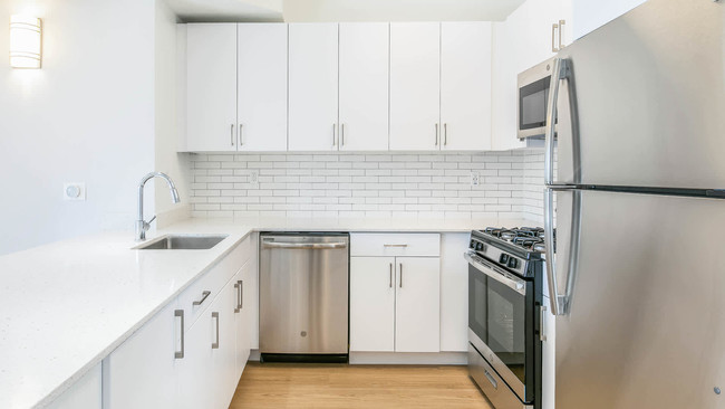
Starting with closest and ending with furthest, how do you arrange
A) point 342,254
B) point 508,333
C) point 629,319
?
point 629,319, point 508,333, point 342,254

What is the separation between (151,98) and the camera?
9.20 ft

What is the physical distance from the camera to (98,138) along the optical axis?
9.14 feet

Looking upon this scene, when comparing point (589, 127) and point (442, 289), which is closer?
point (589, 127)

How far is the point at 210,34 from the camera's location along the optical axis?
10.5 ft

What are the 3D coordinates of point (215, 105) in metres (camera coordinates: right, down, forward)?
(-0.99, -0.67, 3.21)

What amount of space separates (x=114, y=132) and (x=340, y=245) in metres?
1.50

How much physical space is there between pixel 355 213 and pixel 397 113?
830 millimetres

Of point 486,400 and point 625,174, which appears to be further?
point 486,400

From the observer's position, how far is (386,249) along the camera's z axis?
303 cm

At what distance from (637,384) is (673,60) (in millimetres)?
769

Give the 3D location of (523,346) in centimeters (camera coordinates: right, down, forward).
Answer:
(74, 66, 219)

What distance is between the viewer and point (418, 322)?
9.96 feet

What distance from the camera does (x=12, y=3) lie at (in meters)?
2.69

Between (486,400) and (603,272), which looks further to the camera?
(486,400)

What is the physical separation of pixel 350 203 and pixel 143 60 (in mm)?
1660

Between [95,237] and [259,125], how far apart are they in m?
1.23

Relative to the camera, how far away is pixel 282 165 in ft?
11.6

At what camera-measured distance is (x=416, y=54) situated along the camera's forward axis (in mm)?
3199

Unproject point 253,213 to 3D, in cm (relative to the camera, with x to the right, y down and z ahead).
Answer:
(-82, 7, 355)

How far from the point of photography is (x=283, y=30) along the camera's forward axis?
10.5ft

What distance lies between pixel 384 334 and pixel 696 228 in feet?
7.45

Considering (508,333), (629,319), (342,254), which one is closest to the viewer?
(629,319)
